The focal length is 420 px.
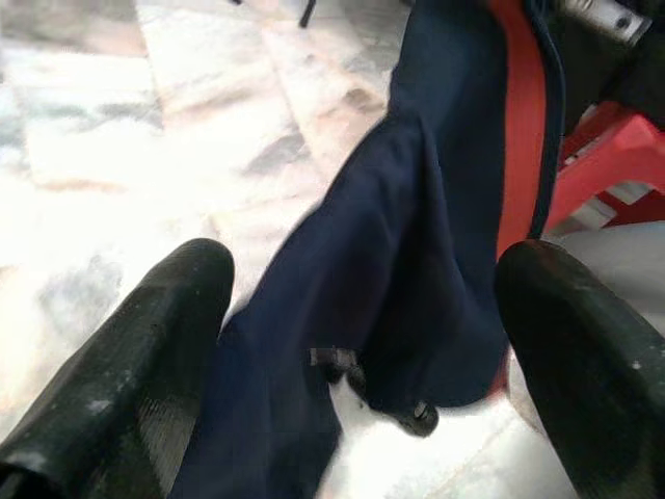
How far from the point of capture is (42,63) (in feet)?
3.019

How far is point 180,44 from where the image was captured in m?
1.053

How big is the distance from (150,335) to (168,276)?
0.018 metres

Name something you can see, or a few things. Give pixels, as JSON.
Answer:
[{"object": "navy garment", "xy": [417, 259]}]

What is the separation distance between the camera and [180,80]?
1001mm

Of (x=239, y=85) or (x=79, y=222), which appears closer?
(x=79, y=222)

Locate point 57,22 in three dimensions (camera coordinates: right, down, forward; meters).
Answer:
(-0.655, -0.552, 0.978)

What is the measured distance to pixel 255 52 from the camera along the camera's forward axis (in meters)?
1.117

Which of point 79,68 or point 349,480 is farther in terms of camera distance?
point 79,68

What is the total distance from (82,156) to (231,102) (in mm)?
357

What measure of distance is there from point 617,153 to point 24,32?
124.9cm

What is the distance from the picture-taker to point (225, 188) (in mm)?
913

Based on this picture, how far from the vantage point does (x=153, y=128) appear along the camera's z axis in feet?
3.032

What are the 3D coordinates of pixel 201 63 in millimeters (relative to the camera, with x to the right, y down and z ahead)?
(-334, -481, 1042)

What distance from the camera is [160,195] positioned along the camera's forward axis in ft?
2.824

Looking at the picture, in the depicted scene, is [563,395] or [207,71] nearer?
[563,395]

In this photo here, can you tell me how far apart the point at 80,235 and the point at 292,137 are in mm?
519

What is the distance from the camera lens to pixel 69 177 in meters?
0.827
